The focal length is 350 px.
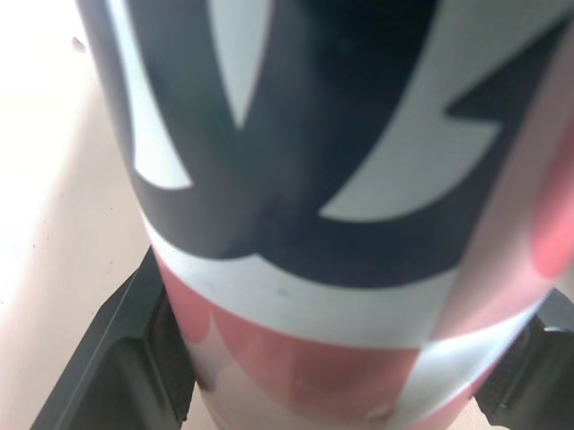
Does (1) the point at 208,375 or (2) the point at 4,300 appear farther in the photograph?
(2) the point at 4,300

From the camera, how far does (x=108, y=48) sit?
0.044m

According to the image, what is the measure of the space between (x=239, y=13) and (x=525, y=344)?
0.219 ft

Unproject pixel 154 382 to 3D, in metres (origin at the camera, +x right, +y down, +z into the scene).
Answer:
(-0.023, 0.029, 0.062)

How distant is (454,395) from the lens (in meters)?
0.062

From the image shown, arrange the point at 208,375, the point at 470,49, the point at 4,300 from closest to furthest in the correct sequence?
the point at 470,49 → the point at 208,375 → the point at 4,300

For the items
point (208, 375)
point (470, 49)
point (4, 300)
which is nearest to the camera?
point (470, 49)

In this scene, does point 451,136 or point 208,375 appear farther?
point 208,375

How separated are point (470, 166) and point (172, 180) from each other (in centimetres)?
3.7

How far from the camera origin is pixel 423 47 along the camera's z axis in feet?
0.108

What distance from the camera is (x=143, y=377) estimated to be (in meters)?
0.061

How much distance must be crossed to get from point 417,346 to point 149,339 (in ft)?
0.141

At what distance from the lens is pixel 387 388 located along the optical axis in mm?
60

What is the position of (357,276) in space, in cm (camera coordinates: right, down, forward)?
(0.9, 0.8, 4.7)

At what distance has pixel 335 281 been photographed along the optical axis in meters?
0.048

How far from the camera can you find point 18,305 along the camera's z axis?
0.138 m

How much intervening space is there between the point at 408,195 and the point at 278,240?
0.056 ft

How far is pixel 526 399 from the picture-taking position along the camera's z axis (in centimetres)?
6.1

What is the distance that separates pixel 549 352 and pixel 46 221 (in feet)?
0.610

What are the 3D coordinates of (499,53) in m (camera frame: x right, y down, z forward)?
(0.020, -0.015, 0.033)

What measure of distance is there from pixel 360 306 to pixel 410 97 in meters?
0.029

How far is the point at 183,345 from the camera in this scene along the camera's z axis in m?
0.066
